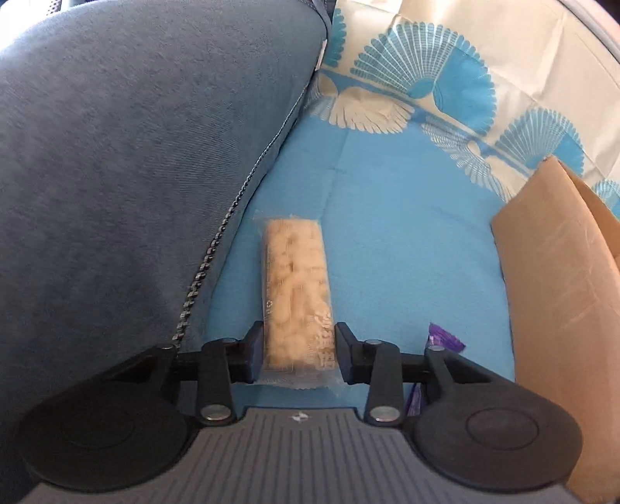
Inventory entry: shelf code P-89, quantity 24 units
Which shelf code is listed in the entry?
P-89
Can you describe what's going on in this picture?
A black gripper is reaching over a blue surface with a shell-like pattern along its far edge, where a tan bar in clear wrapping lies. A large dark grey-blue fabric object with a corded edge fills the left side, and a brown cardboard box stands on the right. Something small and purple is partly hidden behind the gripper.
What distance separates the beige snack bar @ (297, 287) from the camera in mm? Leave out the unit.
151
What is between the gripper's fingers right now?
The near end of a tan bar in clear wrapping is between the fingers.
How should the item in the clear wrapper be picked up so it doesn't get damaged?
Grip it gently by its long sides, without squeezing hard enough to crush it or tear the wrapper.
